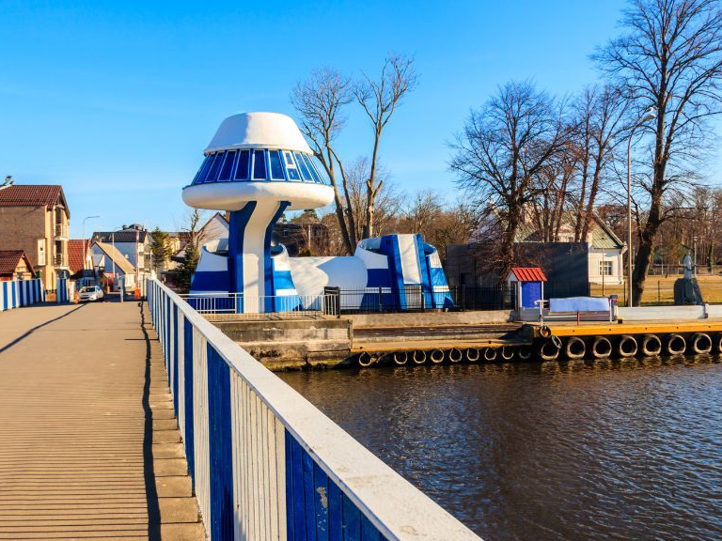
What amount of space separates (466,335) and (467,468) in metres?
16.1

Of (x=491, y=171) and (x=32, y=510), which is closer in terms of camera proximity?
(x=32, y=510)

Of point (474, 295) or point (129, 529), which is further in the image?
point (474, 295)

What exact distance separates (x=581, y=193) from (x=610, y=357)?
15276mm

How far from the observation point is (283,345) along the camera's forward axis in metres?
27.3

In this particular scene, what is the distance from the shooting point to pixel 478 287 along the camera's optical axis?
135ft

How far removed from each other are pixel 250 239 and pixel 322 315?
20.5 ft

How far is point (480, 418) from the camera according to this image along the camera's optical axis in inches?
748

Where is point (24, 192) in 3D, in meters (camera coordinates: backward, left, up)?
(-67.07, 32.30, 7.54)

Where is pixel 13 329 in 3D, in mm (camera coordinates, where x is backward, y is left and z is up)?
(-20775, 10345, -1749)

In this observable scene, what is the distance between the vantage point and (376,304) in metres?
37.1

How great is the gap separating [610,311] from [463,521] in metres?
22.4

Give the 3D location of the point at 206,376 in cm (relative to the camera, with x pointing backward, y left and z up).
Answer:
(-500, 110, -75)

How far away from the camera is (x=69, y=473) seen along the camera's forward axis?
6.15 metres

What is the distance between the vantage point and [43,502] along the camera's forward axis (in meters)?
5.40

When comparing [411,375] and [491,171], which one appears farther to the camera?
[491,171]

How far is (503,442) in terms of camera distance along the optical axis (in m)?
16.4

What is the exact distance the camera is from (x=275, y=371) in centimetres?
2665

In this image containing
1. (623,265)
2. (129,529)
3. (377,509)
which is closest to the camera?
(377,509)

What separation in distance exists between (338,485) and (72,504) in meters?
4.35

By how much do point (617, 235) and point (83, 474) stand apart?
233 feet

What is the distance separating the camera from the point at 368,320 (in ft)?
104

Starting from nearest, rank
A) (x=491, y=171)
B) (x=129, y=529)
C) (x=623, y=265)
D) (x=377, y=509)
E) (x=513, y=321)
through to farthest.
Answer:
(x=377, y=509) < (x=129, y=529) < (x=513, y=321) < (x=491, y=171) < (x=623, y=265)
